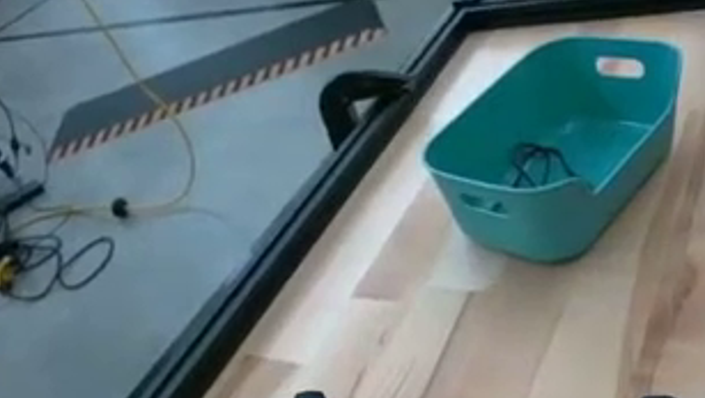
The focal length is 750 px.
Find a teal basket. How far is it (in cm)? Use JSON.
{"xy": [540, 162], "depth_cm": 48.5}
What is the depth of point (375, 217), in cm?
50.1
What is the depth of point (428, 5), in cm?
303.5
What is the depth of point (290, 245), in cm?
48.6
